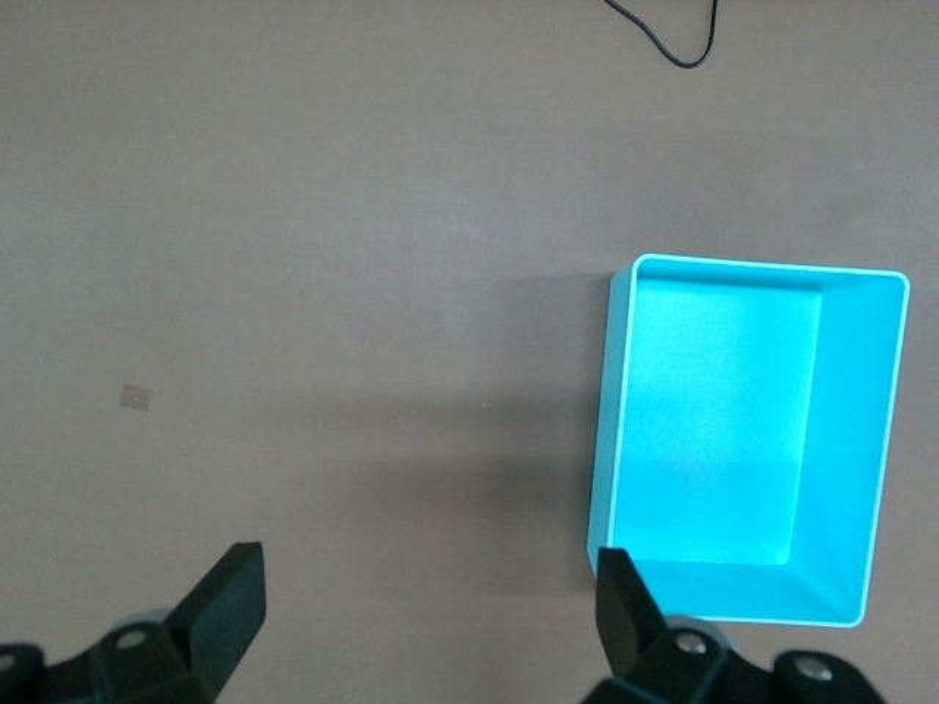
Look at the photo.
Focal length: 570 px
In which direction and by how much should the end effector translate sideways to align with the empty bin at <611, 411>?

5.6 inches to the right

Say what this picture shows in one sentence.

An empty bright blue rectangular bin sits on a plain grayish surface, with two black gripper fingers reaching in from the bottom edge.

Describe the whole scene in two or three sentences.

A bright blue, open rectangular bin with nothing in it sits on the right side of a plain grayish-beige surface, with soft shadows to its left. Two black gripper fingers come in at the bottom, the right one overlapping the bin's lower edge. A dark cable loops in at the top, and a small tan square mark is on the left.

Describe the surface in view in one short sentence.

It is a plain, smooth, grayish-beige surface.

